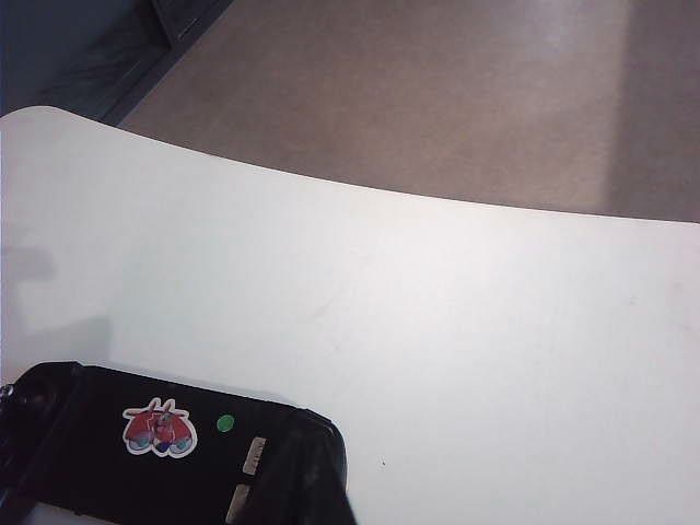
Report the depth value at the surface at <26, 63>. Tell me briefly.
It's 1.35 meters away.
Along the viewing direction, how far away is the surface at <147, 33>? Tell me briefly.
1.64 meters.
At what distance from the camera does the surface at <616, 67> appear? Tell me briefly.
1.57 meters from the camera.
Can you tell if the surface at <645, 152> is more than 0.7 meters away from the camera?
yes
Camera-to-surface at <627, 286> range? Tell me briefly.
Its depth is about 0.35 meters.
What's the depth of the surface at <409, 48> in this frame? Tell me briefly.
Roughly 1.68 meters from the viewpoint.
